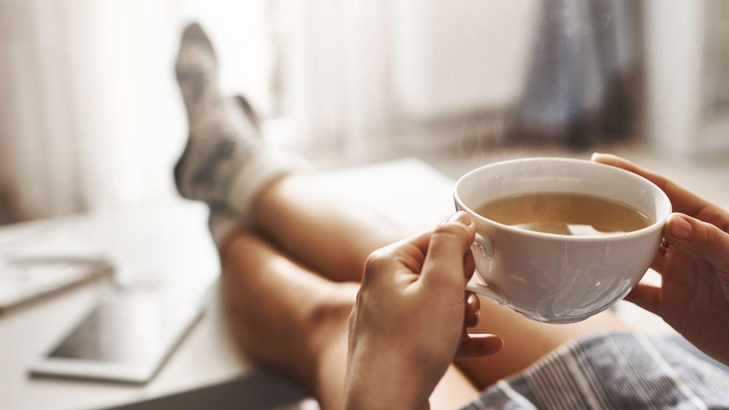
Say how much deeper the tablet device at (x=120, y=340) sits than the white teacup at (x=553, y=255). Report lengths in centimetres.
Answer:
36.6 centimeters
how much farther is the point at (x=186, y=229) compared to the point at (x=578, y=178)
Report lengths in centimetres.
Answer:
54.4 centimeters
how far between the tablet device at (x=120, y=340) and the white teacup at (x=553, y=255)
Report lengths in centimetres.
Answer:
50.7 centimeters
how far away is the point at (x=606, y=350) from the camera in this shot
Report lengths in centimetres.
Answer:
80.0 centimeters
